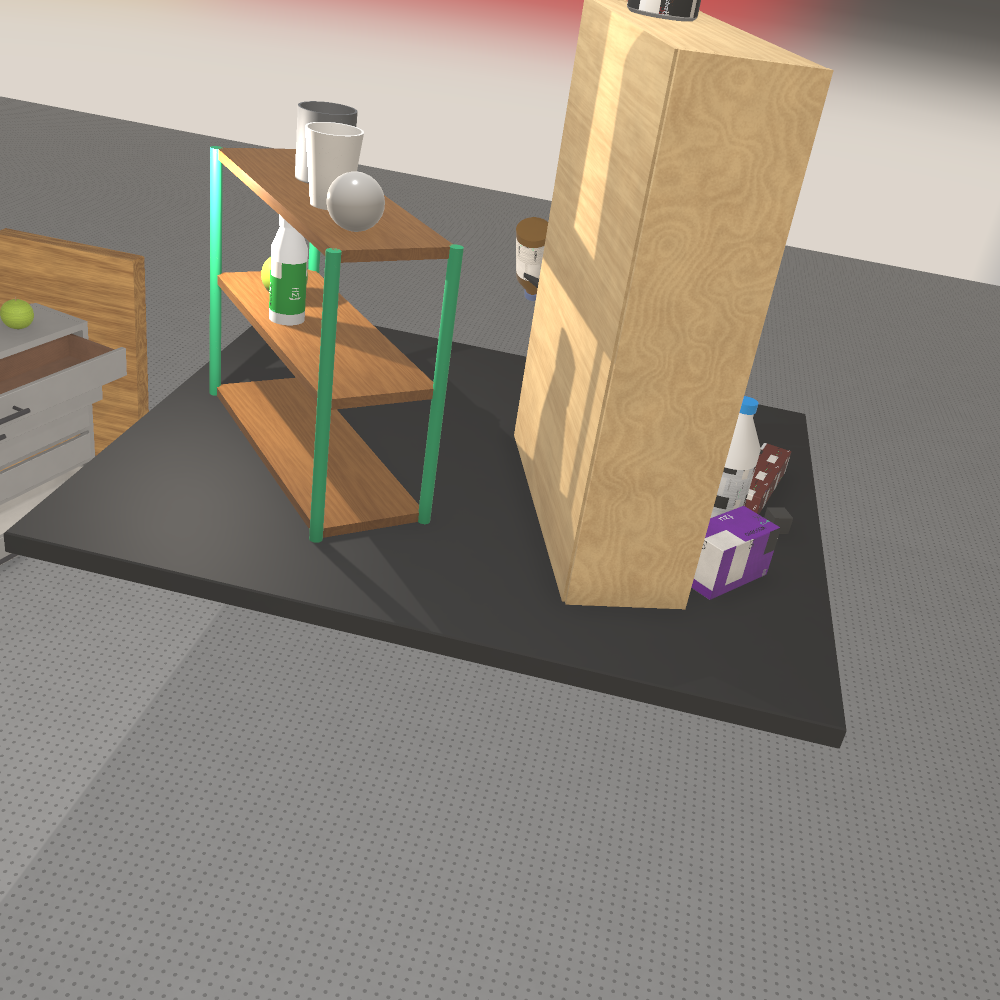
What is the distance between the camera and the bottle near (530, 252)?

~1.82 m

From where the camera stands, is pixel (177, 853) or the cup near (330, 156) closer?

the cup near (330, 156)

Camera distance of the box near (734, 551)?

~1.35 m

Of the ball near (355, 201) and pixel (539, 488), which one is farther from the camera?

pixel (539, 488)

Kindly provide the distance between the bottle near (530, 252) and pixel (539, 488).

~0.52 m

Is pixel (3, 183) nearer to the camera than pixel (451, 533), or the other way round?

pixel (451, 533)

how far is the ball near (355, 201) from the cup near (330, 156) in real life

~0.10 m

